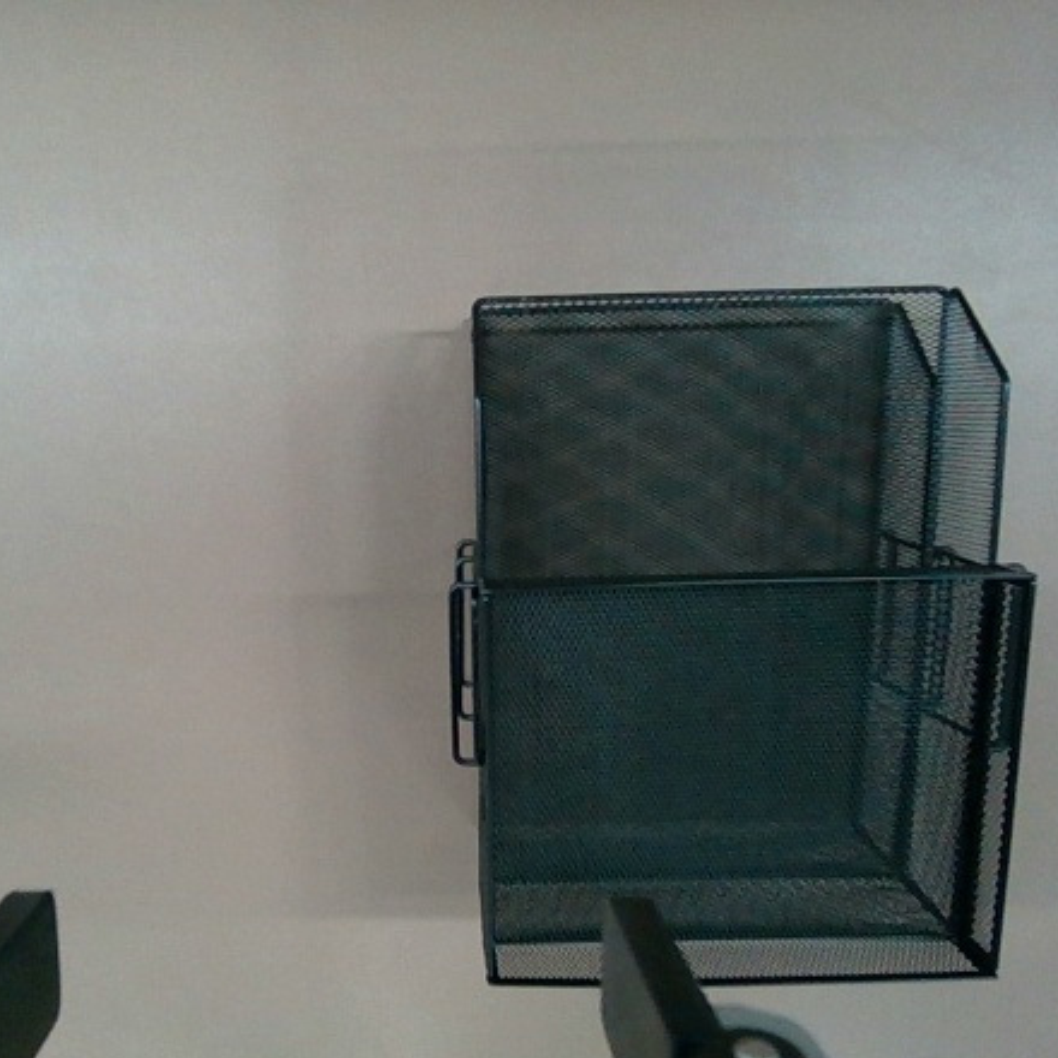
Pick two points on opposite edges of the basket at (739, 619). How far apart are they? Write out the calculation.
Actual size ~ 36.8 cm
Edges: (738, 295), (745, 980)
Size in the image = sqrt((745 - 738)**2 + (980 - 295)**2) = 685 px
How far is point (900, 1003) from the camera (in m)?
0.615
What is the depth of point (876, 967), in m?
0.449
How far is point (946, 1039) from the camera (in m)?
0.618
